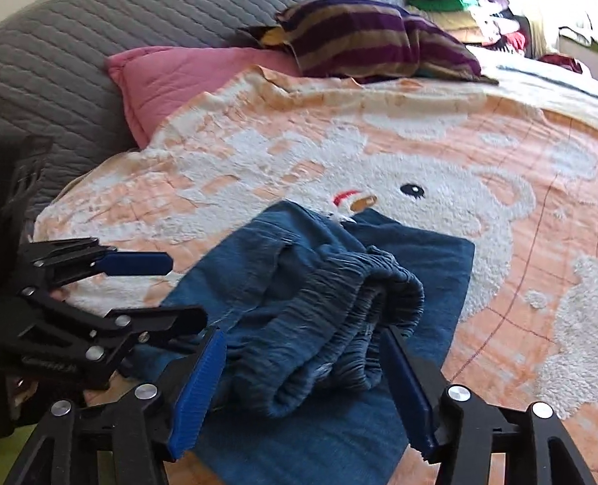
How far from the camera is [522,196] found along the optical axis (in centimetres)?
29.3

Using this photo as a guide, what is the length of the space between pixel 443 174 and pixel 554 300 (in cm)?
21.1

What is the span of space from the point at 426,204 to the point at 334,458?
0.261m

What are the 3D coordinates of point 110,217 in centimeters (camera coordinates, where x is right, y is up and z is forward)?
(-28.8, 4.1, 40.5)

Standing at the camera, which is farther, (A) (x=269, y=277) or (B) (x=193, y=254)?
(B) (x=193, y=254)

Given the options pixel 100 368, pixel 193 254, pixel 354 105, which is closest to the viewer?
pixel 100 368

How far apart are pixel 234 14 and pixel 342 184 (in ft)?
2.778

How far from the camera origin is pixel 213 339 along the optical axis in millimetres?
106

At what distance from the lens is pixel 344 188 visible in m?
0.358

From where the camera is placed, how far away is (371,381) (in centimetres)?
15.5

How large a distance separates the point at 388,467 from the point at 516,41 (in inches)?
92.55

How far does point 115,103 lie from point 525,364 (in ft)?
3.030

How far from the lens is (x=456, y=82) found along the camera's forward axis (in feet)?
2.179

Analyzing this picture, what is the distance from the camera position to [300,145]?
48.3cm

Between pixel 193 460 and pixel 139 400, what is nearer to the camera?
pixel 139 400

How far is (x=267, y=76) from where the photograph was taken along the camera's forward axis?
0.648m

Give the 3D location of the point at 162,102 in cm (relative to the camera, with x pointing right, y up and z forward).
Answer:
(-31.6, 32.9, 60.9)

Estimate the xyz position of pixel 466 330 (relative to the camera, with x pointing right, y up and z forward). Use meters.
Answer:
(0.120, -0.062, 0.190)

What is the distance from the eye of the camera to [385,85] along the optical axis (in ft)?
2.013

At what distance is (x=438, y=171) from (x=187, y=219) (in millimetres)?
324

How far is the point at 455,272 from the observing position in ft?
0.656

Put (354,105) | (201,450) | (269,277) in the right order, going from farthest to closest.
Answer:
(354,105) → (269,277) → (201,450)

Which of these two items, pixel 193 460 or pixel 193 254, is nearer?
pixel 193 460
